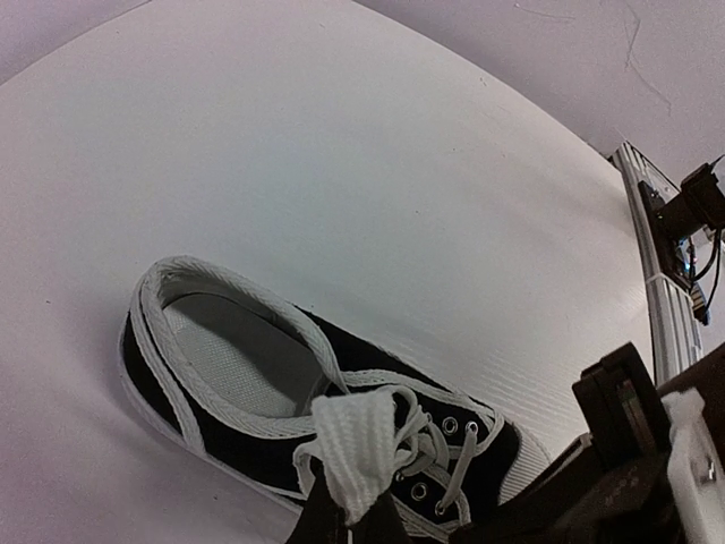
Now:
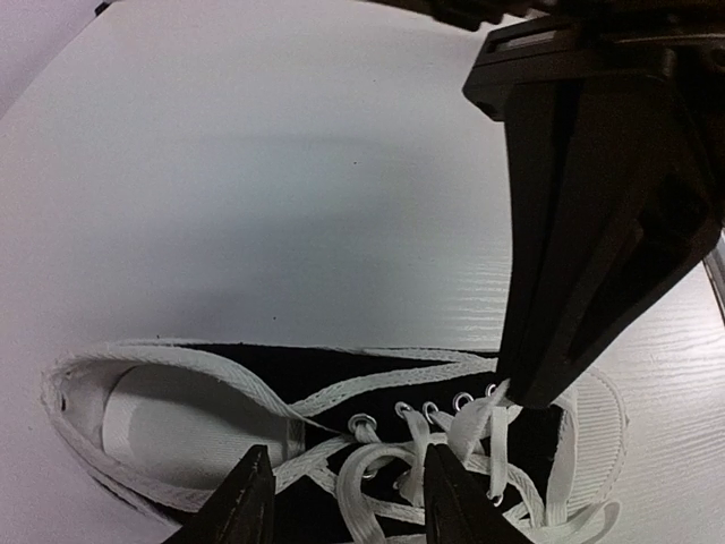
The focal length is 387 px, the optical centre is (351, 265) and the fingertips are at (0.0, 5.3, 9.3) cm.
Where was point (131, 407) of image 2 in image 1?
[180, 325]
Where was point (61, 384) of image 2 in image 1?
[162, 279]
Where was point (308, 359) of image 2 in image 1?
[361, 345]
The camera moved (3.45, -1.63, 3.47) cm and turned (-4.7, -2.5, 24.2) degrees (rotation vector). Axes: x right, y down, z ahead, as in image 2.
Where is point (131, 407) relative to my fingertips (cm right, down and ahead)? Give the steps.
Match in image 1: (180, 325)
Lens distortion: too large to triangulate
Depth by eye ≈ 13.4 cm
Right of the camera ≈ -9.0 cm
Down from the camera ≈ 5.8 cm
Offset = (right, down, depth) - fingertips = (-9.0, 5.8, 13.4) - (0.0, 5.3, 9.3) = (-9.0, 0.5, 4.1) cm
Between the fingers? no
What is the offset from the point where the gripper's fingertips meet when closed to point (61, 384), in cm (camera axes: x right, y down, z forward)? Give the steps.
Match in image 1: (162, 279)
Lens distortion: too large to triangulate
Depth by eye ≈ 9.2 cm
Right of the camera ≈ -8.9 cm
Down from the camera ≈ 3.7 cm
Offset = (right, down, depth) - fingertips = (-8.9, 3.7, 9.2) - (0.0, 5.3, 9.3) = (-8.9, -1.6, -0.1) cm
Between the fingers? no
